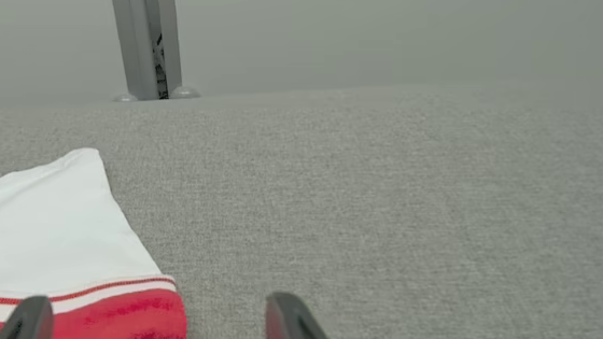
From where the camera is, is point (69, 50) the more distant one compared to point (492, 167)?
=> yes
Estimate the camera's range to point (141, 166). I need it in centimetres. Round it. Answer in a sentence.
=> Point (141, 166) appears at a camera distance of 27 cm.
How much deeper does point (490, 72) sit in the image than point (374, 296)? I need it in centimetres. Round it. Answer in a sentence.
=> Point (490, 72) is farther from the camera than point (374, 296) by 47 cm.
